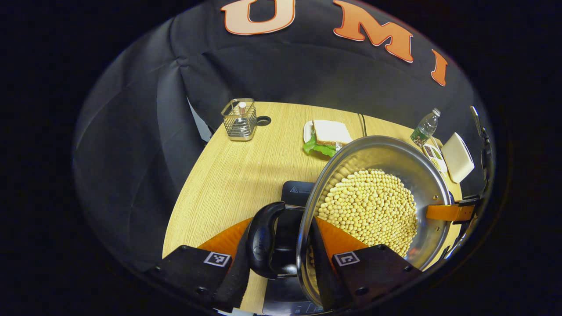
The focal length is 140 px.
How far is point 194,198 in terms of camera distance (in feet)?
0.804

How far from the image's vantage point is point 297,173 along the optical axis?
1.032 feet

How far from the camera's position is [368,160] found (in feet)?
0.625

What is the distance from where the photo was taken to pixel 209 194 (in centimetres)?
25.5

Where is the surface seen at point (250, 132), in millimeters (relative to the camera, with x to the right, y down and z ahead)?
(-79, -81, 356)

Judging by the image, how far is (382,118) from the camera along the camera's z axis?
505 millimetres

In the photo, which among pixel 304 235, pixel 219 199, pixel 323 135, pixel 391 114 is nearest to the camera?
pixel 304 235

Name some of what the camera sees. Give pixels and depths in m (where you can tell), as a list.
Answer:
- wire basket [239, 119]
- steel pot [373, 206]: 0.166 m
- black side handle [262, 238]: 0.097 m

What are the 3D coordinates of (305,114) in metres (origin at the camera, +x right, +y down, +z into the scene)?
(0.094, -0.190, 0.489)

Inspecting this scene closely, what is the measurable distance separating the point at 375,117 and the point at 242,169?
2.039 feet

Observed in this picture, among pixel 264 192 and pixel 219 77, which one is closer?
pixel 264 192

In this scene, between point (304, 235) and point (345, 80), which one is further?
point (345, 80)

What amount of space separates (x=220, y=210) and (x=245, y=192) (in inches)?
2.70

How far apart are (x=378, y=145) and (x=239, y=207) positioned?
27.2 centimetres

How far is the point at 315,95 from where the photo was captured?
0.493 m

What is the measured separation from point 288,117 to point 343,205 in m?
0.384

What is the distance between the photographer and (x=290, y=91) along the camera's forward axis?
0.496 metres

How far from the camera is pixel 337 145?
13.01 inches
